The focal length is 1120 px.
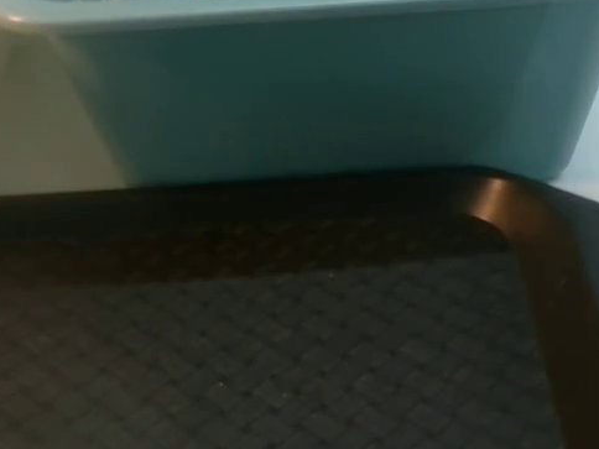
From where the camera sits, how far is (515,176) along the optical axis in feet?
1.261

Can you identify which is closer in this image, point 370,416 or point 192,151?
point 370,416

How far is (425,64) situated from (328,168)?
5.9 cm

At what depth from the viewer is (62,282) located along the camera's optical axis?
0.375 meters

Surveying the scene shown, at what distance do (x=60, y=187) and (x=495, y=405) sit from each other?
201mm

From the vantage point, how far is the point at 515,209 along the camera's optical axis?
0.375 m

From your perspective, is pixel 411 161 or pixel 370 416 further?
pixel 411 161

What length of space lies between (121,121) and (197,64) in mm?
38

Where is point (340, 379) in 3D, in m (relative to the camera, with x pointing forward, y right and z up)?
(0.325, 0.012, -0.045)

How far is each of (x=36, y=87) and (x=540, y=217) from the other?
9.54 inches

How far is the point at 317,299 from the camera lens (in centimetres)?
35.7

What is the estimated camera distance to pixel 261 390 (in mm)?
324

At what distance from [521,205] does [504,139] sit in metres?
0.041

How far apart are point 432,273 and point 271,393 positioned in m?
0.073

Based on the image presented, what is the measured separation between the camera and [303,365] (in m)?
0.332

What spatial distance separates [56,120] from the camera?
0.476 m

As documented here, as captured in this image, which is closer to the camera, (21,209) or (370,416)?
(370,416)

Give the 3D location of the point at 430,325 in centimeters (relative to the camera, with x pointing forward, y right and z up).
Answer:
(34.1, 4.0, -3.1)

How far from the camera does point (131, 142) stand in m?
0.400

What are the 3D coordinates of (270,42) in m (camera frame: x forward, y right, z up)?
(0.363, -0.009, 0.057)

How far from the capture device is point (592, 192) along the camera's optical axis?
1.353 ft
